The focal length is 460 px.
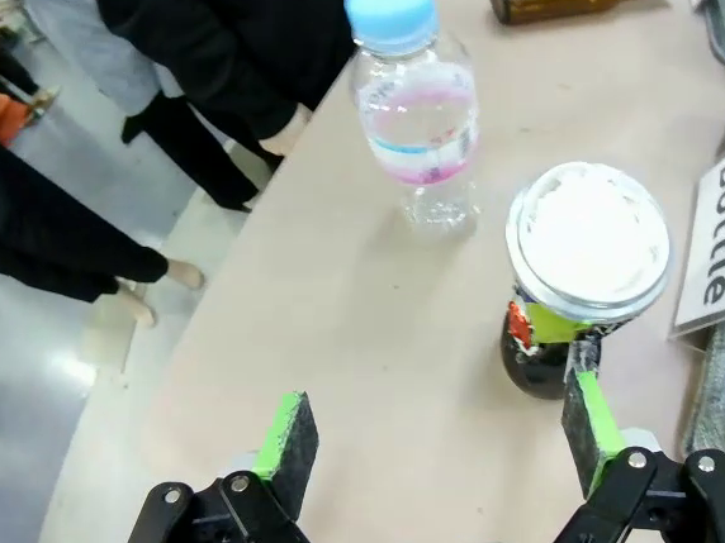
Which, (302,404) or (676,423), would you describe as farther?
(676,423)

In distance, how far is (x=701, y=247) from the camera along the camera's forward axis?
0.218 m

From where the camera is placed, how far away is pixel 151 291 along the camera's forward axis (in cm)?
148.1

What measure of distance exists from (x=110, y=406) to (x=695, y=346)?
157.5 centimetres

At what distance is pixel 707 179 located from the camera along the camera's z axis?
9.29 inches

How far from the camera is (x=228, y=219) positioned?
59.65 inches

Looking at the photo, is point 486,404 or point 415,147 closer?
point 415,147

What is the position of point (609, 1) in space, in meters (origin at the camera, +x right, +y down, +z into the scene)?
(0.223, -0.243, 0.321)

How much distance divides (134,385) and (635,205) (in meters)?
1.518

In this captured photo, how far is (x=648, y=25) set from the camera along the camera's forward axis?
1.055 feet

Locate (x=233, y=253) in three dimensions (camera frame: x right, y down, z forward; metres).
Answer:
(-0.093, -0.013, 0.322)

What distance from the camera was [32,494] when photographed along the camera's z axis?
1267 mm

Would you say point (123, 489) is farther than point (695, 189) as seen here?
Yes

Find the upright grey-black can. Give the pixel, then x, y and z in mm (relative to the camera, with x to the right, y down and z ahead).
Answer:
(582,266), at (65, -1, 125)

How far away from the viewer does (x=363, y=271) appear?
289 millimetres

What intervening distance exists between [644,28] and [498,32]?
0.142 metres

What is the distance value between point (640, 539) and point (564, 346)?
0.412 feet

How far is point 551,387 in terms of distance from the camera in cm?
20.6
